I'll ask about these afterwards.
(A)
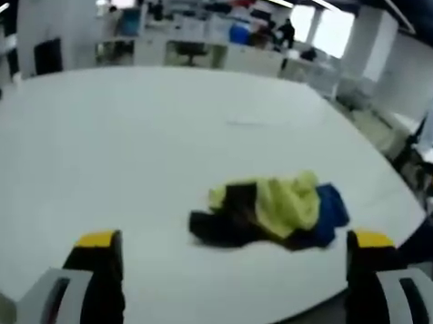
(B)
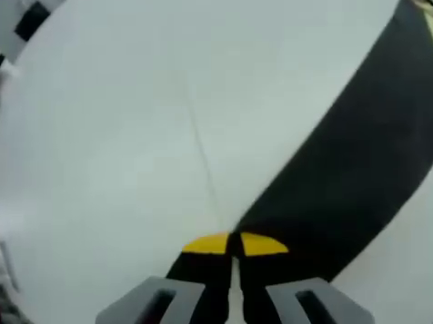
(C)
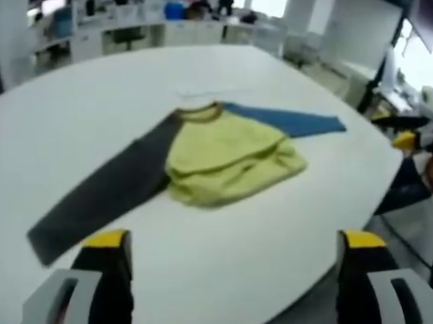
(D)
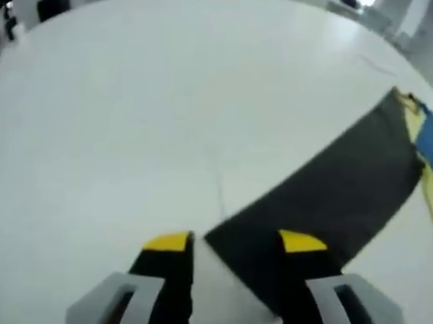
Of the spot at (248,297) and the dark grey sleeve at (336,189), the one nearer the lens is the spot at (248,297).
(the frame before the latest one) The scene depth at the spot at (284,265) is 0.27 m.
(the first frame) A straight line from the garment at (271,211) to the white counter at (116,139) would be 0.45 m long.
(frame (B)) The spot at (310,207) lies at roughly 0.12 m from the camera.
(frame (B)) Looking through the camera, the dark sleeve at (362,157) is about 0.12 m away.
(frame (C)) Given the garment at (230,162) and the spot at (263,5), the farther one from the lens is the spot at (263,5).
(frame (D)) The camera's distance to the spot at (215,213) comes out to 0.13 m.
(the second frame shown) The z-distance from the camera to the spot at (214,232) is 0.13 m.
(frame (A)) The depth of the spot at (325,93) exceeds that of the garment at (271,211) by 1.76 m.
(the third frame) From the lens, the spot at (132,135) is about 0.42 m away.
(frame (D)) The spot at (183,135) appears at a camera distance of 0.17 m.
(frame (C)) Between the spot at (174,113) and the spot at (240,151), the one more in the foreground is the spot at (240,151).
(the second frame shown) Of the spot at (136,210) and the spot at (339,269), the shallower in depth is the spot at (339,269).
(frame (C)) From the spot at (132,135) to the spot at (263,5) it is 5.87 m.
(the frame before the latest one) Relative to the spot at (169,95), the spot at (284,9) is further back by 2.91 m.
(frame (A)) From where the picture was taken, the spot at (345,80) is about 2.69 m away.
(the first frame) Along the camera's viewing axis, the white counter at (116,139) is 0.50 m out.
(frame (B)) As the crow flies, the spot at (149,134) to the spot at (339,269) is 0.18 m.
